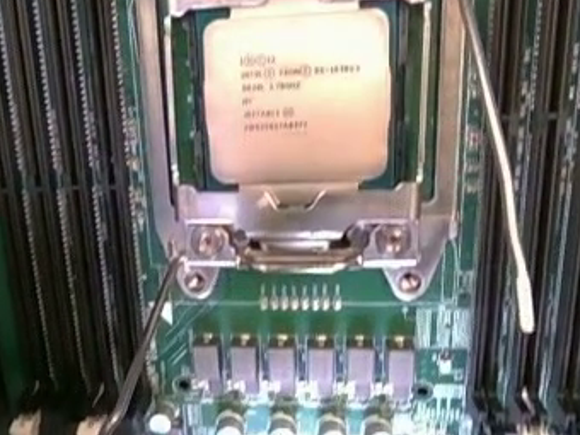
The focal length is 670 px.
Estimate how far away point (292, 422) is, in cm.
19.0
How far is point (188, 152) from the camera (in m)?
0.169
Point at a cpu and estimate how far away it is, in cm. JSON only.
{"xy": [299, 94], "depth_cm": 15.6}
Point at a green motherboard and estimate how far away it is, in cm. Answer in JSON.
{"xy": [335, 376], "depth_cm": 18.1}
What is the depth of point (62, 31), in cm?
16.5
